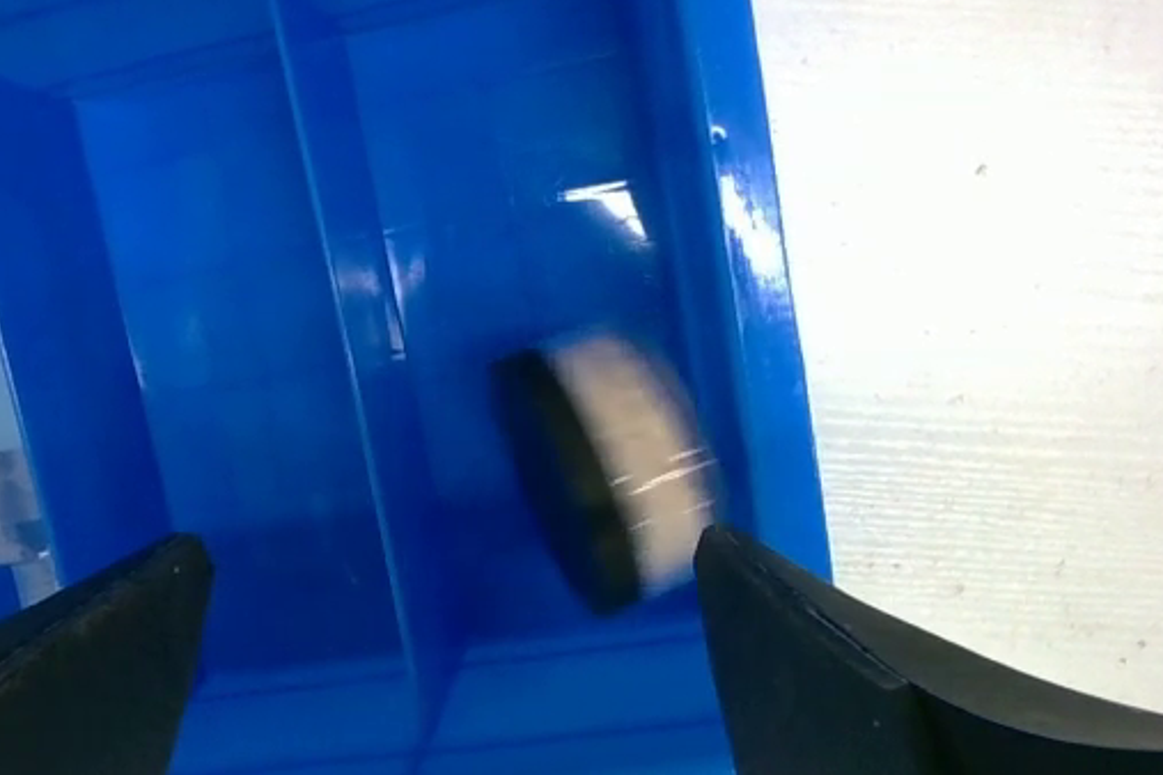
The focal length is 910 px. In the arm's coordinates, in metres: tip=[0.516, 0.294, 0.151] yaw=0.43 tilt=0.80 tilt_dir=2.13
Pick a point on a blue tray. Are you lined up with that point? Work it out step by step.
Blue tray: at (514, 147)
Where the gripper would land if lowered vertically: (513, 464)
Offset right in the picture ~ 0.002 m
Offset up in the picture ~ 0.086 m
Picture right, in the arm's axes = (cos(yaw), sin(yaw)) = (cos(0.43), sin(0.43)) = (0.909, 0.417)
Picture up, in the arm's axes = (-sin(yaw), cos(yaw)) = (-0.417, 0.909)
Move = offset right * picture right + offset up * picture up = 0.002 * (0.909, 0.417) + 0.086 * (-0.417, 0.909) = (-0.034, 0.079) m
New position = tip + move = (0.516, 0.294) + (-0.034, 0.079) = (0.482, 0.373) m
Length of the move = sqrt((-0.034)**2 + 0.079**2) = 0.086 m
Lined up (within 0.02 m)? 0.086 >= 0.02, so no
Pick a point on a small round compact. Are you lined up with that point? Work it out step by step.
Small round compact: at (618, 473)
Where the gripper would land if lowered vertically: (513, 464)
Offset right in the picture ~ 0.029 m
Offset up in the picture ~ 0.003 m
Picture right, in the arm's axes = (cos(yaw), sin(yaw)) = (cos(0.43), sin(0.43)) = (0.909, 0.417)
Picture up, in the arm's axes = (-sin(yaw), cos(yaw)) = (-0.417, 0.909)
Move = offset right * picture right + offset up * picture up = 0.029 * (0.909, 0.417) + 0.003 * (-0.417, 0.909) = (0.025, 0.015) m
New position = tip + move = (0.516, 0.294) + (0.025, 0.015) = (0.541, 0.309) m
Length of the move = sqrt(0.025**2 + 0.015**2) = 0.029 m
Lined up (within 0.02 m)? 0.029 >= 0.02, so no
